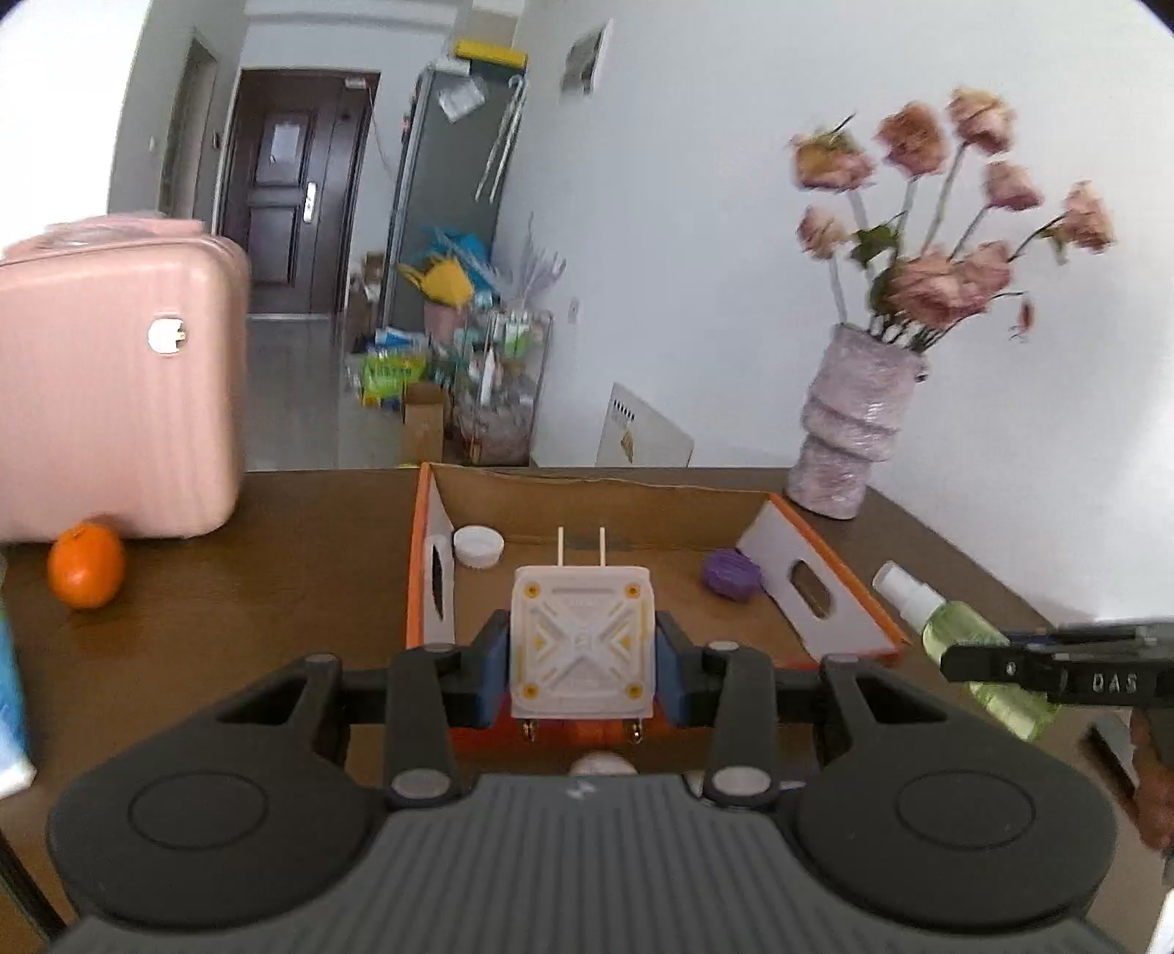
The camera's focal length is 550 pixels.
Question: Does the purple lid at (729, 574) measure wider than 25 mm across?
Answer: Yep

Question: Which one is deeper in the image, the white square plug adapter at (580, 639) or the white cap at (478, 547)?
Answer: The white cap, by depth.

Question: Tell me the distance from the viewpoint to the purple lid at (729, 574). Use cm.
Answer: Roughly 46.7 cm from the viewpoint.

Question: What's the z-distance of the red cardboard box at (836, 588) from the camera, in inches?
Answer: 16.3 in from the camera.

